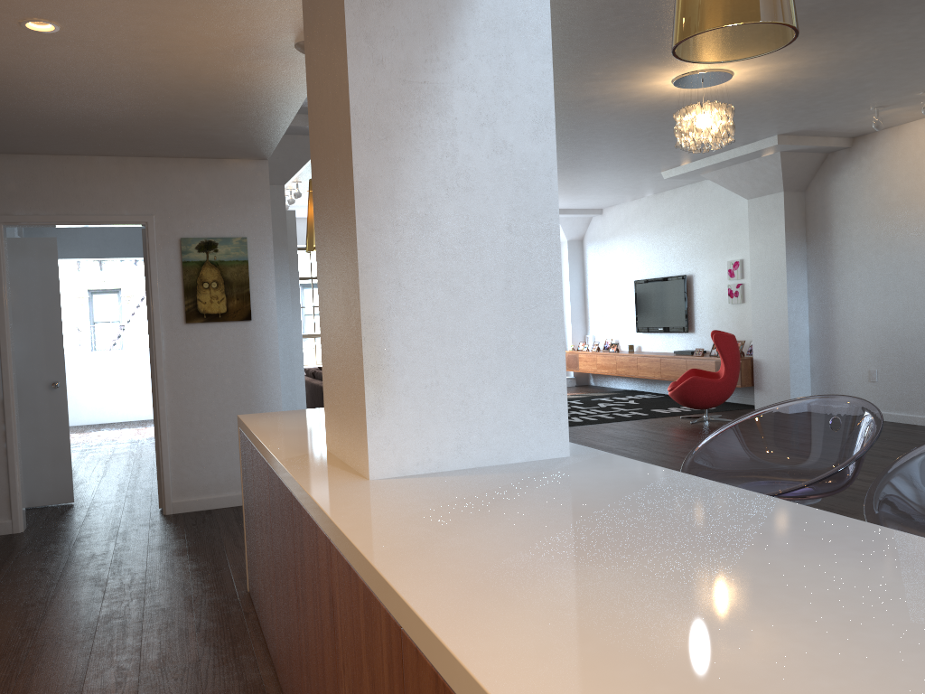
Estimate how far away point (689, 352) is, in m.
11.130
